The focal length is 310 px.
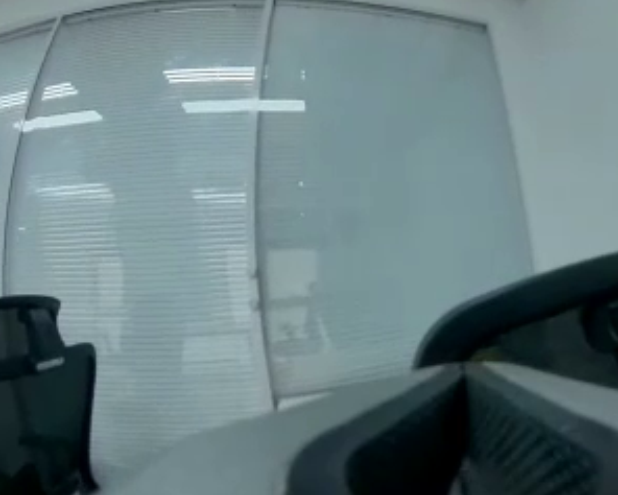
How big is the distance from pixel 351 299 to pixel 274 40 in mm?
1108

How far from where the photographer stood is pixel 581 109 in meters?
0.931

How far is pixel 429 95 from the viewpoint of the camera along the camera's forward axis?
3.945 ft

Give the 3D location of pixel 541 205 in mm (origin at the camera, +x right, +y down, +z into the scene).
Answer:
(996, -173, 1109)

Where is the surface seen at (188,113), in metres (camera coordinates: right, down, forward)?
(-0.490, -0.493, 1.238)

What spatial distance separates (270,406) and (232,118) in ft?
3.409

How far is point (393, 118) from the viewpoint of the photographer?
1.197 meters

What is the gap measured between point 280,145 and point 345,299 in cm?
61.7

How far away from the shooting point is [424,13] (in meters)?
1.239

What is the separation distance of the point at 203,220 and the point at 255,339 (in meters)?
0.445

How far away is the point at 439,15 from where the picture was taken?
1.234 m

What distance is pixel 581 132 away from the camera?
95.3cm

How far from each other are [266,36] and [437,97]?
0.792 metres

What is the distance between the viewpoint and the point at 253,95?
4.043 feet

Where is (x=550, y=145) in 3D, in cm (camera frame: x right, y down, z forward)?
(109.7, -48.7, 112.7)

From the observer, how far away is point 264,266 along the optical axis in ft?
3.838

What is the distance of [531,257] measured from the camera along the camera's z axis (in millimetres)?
1109

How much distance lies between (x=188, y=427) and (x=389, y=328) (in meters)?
0.804
